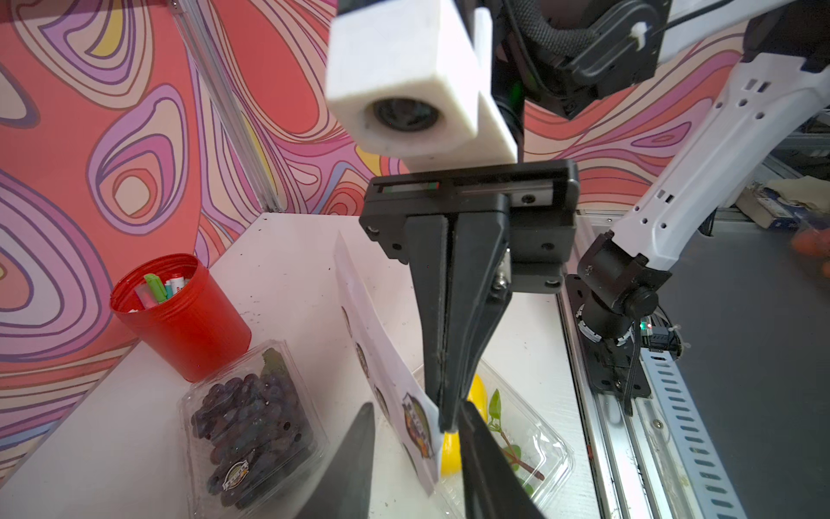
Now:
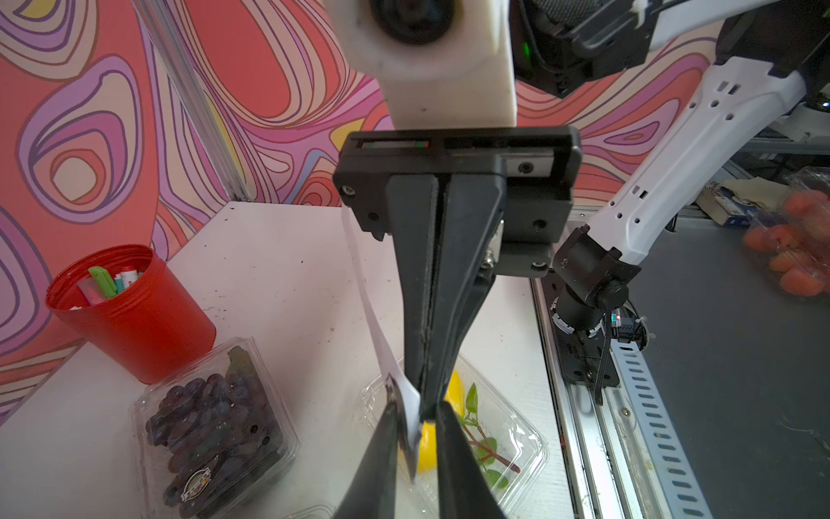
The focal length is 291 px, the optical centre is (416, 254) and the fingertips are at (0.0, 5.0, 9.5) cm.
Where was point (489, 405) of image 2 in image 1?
[513, 412]
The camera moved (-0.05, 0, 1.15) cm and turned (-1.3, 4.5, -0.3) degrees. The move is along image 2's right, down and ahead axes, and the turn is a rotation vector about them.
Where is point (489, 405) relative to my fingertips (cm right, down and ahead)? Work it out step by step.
In image 1: (513, 412)
Lens distortion: small
Corrected for the turn = (513, 412) rotated by (1.3, -4.5, 0.3) degrees = (486, 401)
Parallax in y = 401 - 405 = -4 px, too small to triangulate
Depth by eye: about 32.1 cm
Right of the camera: about 8.0 cm
Down from the camera: about 15.7 cm
From the fingertips = (right, down, depth) - fingertips = (8.0, 15.7, 32.1) - (0.0, 5.0, 9.5) = (8.0, 10.7, 22.6) cm
Between the fingers? no
